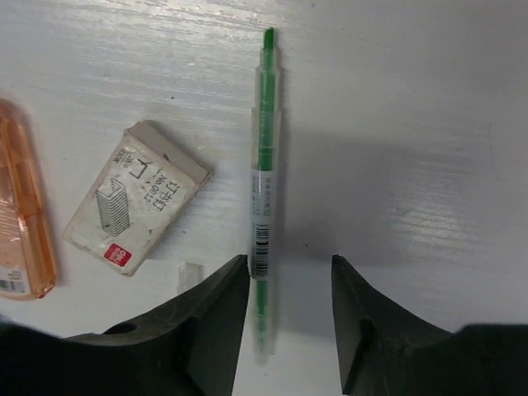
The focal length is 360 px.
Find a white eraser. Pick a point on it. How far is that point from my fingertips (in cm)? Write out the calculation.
Where the fingertips would meet: at (288, 264), depth ≈ 14.9 cm
White eraser: at (136, 197), depth ≈ 12.7 cm
Ahead = object depth - fingertip depth = 12.7 - 14.9 = -2.2 cm
Right of the fingertips ≈ -5.3 cm
Down from the fingertips ≈ -2.6 cm
Total distance = √(ahead² + right² + down²) = √((-2.2)² + (-5.3)² + (-2.6)²) = 6.3 cm
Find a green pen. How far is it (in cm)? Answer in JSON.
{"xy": [264, 166], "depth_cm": 13.5}
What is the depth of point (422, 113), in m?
0.124
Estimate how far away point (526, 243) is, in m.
0.145
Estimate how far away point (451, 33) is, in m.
0.113
